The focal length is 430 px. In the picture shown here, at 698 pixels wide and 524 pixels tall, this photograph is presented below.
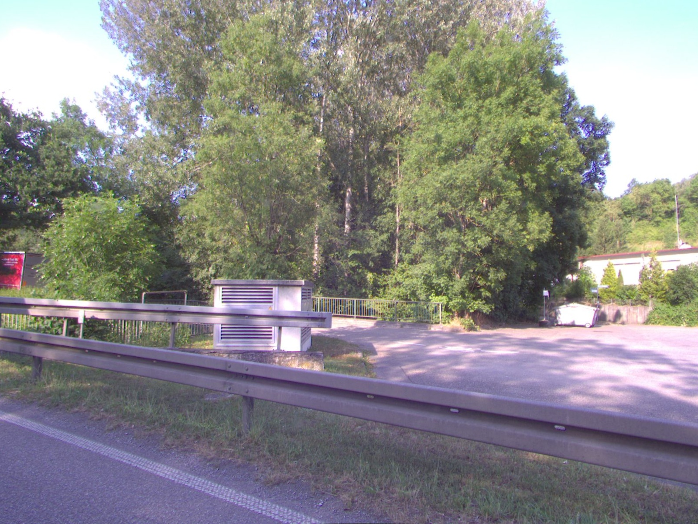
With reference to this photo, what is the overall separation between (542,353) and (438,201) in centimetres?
850

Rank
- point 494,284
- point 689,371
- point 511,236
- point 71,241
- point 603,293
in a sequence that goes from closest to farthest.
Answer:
point 689,371
point 71,241
point 511,236
point 494,284
point 603,293

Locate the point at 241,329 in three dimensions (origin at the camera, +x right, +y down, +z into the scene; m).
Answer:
(-2.49, 1.49, 9.95)

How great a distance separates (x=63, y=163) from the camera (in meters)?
23.6

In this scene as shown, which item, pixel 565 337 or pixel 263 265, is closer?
pixel 263 265

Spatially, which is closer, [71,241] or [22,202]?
[71,241]

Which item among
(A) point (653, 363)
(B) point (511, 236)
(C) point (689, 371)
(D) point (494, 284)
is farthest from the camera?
(D) point (494, 284)

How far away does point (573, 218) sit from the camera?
2315 centimetres

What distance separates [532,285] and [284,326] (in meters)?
21.6

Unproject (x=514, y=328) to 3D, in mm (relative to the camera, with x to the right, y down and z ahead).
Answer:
(9399, 3619, 24021)

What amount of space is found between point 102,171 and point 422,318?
2461 centimetres

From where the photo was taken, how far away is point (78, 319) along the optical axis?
28.1ft

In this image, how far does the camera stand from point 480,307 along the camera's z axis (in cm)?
1965

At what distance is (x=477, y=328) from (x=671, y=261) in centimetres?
4192

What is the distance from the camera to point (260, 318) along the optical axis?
8278mm

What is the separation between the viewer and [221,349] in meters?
9.90

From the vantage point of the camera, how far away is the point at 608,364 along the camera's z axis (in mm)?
11512

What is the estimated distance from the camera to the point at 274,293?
32.7ft

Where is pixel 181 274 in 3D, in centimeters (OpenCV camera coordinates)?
(-1142, 79, 2962)

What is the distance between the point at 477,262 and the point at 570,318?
9.44m

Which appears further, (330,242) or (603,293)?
(603,293)

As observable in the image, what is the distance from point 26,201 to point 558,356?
23727mm

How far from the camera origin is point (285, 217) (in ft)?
43.7
